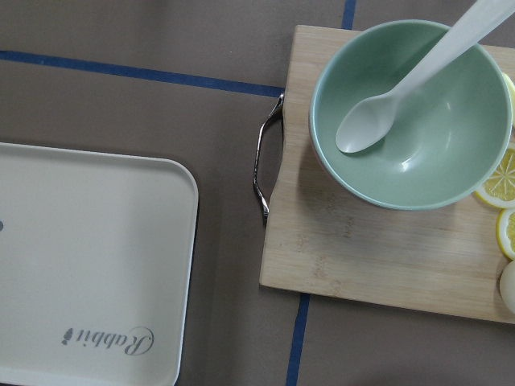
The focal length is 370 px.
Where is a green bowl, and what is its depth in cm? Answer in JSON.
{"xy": [444, 145], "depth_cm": 29.9}
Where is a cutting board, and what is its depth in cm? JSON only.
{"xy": [333, 244], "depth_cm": 33.2}
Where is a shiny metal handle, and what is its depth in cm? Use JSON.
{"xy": [276, 114], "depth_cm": 34.8}
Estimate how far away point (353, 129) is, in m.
0.306
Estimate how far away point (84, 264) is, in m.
0.352
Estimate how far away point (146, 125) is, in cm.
35.5
